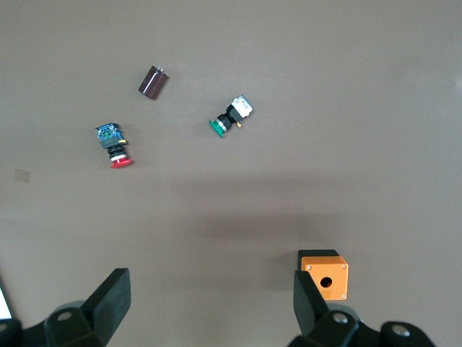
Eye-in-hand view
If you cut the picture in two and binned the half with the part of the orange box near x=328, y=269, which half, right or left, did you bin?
right

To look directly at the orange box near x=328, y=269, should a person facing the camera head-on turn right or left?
left

